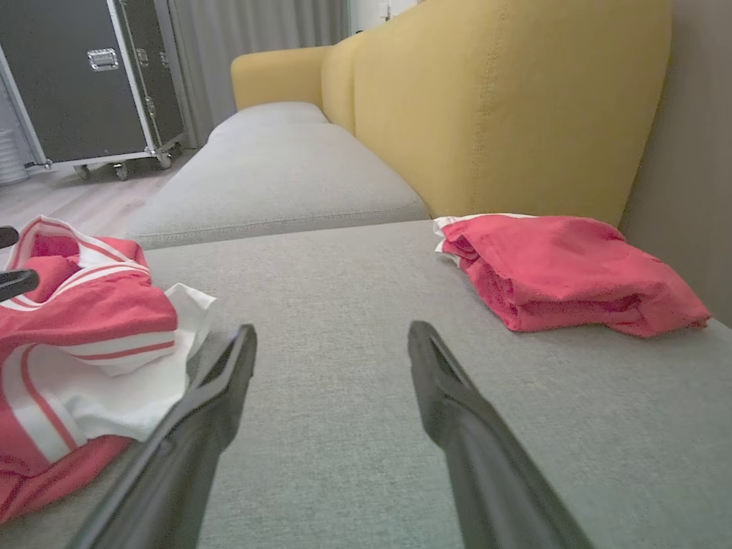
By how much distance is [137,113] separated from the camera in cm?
226.2

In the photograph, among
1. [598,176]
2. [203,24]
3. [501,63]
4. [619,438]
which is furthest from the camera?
[203,24]

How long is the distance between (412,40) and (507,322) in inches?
29.73

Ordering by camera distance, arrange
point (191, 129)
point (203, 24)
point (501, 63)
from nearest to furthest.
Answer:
point (501, 63) → point (203, 24) → point (191, 129)

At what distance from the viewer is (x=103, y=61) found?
2.103m

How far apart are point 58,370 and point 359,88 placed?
147.7cm

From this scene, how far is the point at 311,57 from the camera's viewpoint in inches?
100.30

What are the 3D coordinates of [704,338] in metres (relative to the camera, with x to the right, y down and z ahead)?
(0.246, 0.047, 0.287)

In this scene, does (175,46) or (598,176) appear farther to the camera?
(175,46)

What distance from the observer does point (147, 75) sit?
2387 millimetres

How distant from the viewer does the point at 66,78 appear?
2.090m

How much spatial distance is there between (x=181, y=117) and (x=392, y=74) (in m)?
2.755

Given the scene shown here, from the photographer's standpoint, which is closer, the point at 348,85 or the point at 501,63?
the point at 501,63

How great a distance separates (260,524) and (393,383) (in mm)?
108

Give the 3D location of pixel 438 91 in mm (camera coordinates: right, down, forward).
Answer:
(125, -319, 696)

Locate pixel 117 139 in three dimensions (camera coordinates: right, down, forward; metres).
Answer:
(-1.582, -0.863, 2.296)

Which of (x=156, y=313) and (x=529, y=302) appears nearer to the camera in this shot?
(x=156, y=313)

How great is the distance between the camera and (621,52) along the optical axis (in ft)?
1.857

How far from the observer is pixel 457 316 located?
29.6 centimetres

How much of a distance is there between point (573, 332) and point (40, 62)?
296.0 centimetres

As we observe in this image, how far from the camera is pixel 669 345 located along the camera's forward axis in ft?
0.911

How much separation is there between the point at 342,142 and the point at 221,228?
594 mm

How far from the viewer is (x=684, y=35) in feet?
1.941
